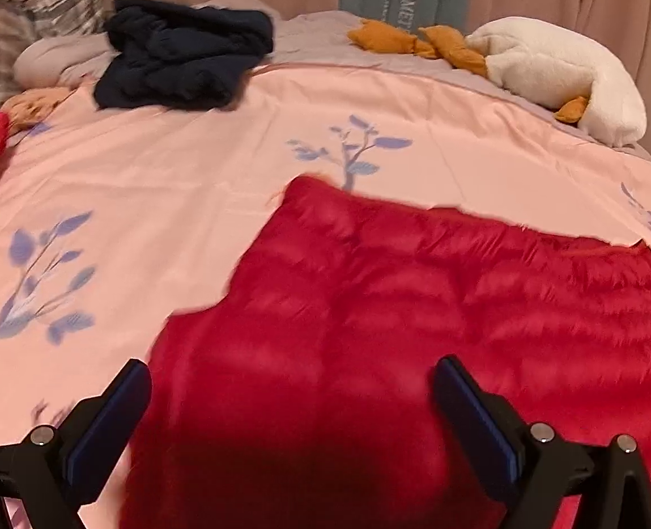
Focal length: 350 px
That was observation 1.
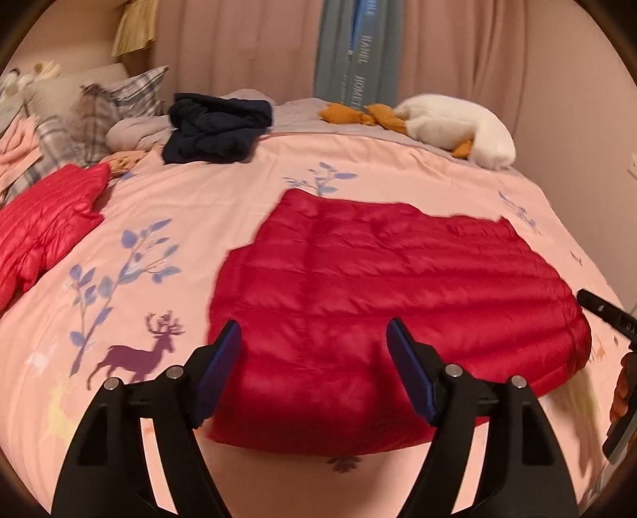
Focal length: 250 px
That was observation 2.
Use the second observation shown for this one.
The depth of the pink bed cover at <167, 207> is 37.4 cm.
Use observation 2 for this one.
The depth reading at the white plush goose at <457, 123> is 61.8 cm.
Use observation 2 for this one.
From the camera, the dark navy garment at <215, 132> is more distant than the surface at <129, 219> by 16.2 cm.
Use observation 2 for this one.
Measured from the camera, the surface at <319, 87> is 105.3 cm away.
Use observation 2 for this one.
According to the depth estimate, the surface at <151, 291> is 23.1 cm from the camera.
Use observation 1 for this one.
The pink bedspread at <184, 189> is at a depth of 31.5 cm.
